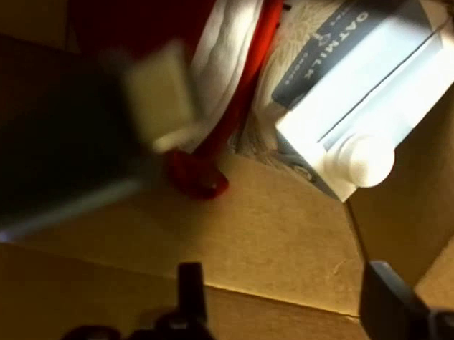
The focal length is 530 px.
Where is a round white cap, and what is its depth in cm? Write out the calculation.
Location: (362, 160)
Endpoints: (340, 145), (389, 173)
Apparent size = sqrt((389 - 340)^2 + (173 - 145)^2) = 56 px
True size: about 2.7 cm
Distance = focal length * true size / apparent size = 530 * 2.7 / 56 = 25.6 cm
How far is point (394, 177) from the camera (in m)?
0.31
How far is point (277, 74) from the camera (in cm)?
27.0
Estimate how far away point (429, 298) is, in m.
0.26
